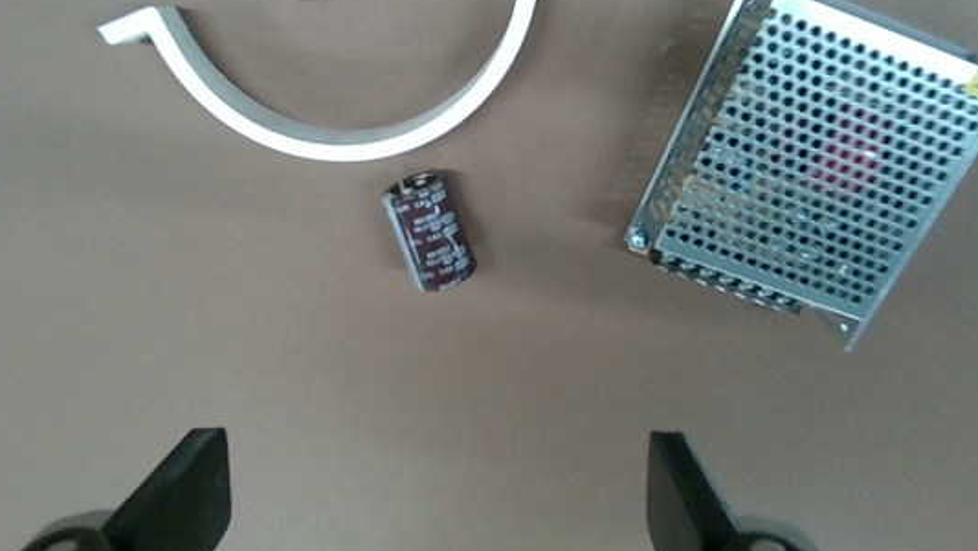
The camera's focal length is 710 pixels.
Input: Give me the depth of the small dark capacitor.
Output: 0.310 metres
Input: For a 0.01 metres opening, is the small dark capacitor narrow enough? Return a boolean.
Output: False
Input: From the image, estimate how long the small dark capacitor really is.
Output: 0.052 metres
